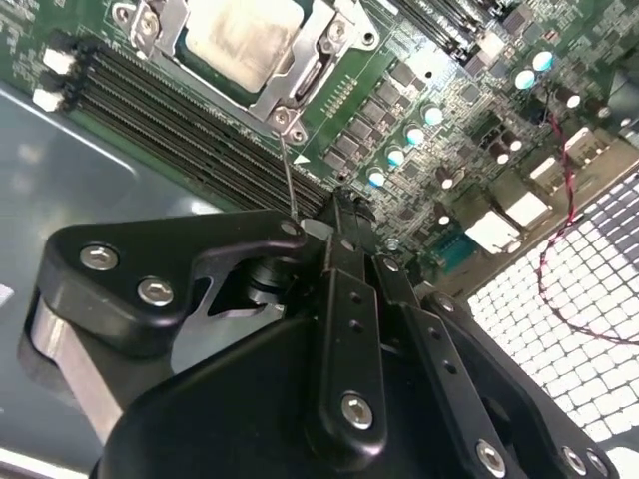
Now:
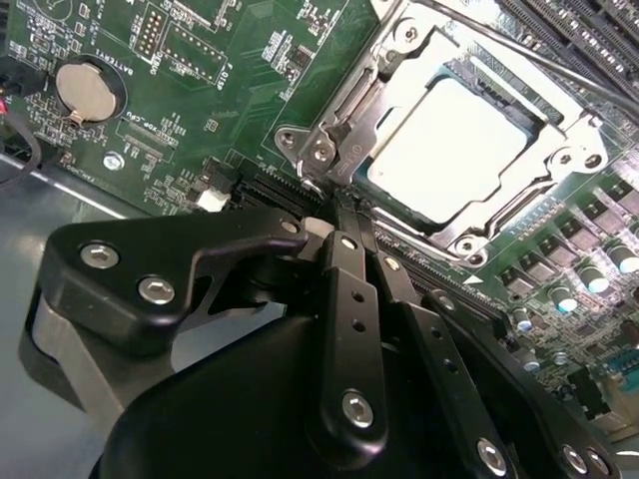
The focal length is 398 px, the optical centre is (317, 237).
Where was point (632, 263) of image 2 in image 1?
[416, 135]
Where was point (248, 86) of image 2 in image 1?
out of view
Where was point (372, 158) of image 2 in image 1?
[187, 28]
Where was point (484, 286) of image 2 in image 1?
[312, 166]
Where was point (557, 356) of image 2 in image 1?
[390, 242]
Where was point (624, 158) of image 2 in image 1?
[393, 38]
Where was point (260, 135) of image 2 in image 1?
[101, 11]
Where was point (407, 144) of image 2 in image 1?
[211, 15]
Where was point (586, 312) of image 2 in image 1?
[403, 195]
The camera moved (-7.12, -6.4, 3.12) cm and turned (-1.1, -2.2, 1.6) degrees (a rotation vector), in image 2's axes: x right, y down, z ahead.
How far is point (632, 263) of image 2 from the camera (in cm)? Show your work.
In image 1: (416, 135)
Lens distortion: small
Without the rotation = (416, 135) rotated by (1.1, 2.2, -1.6) degrees = (430, 123)
Parallax in x = 430 − 632 = -202 px
Pixels from centre = 430 − 317 = 113 px
Depth = (focal length × move right − pixels from centre × move ahead) ÷ parallax = (398 × (-7.12) − 113 × 3.12) ÷ (-202) = (-2833.76 − 352.56) ÷ (-202) = -3186.32 ÷ (-202) = 15.8 cm
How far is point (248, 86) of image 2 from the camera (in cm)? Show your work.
In image 1: out of view, so can't triangulate
Depth ≈ 13.4 cm
